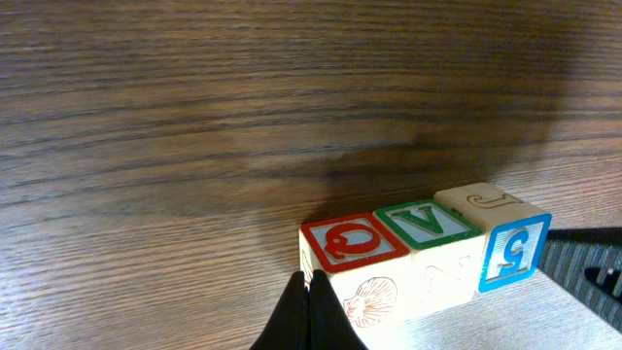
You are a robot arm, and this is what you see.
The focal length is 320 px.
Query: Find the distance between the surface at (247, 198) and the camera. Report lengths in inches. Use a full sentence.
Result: Seen from the camera, the surface at (247, 198) lies at a depth of 4.3 inches.
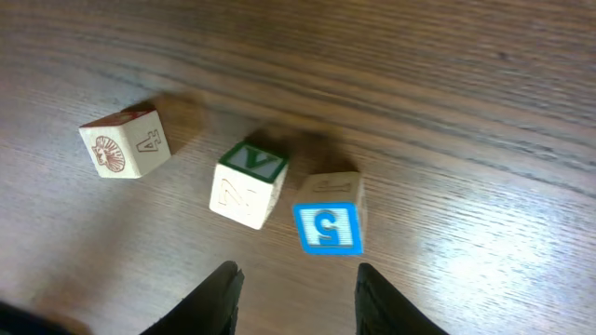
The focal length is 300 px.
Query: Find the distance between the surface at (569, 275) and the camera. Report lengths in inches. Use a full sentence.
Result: Seen from the camera, the surface at (569, 275) lies at a depth of 6.0 inches.
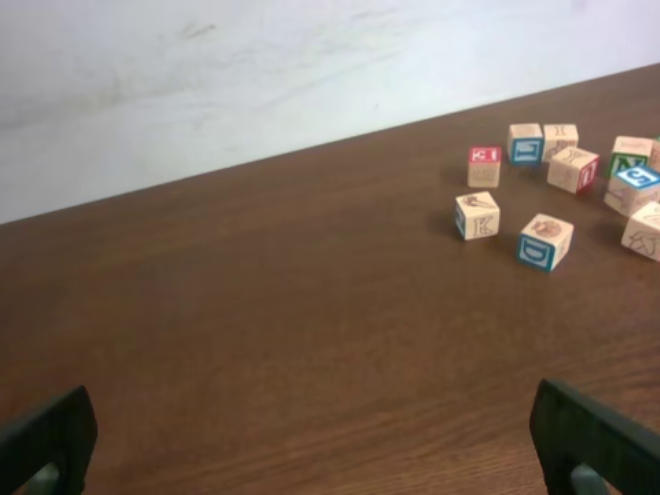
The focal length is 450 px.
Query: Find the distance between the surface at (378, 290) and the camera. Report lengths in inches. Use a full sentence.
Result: Seen from the camera, the surface at (378, 290) lies at a depth of 15.3 inches.
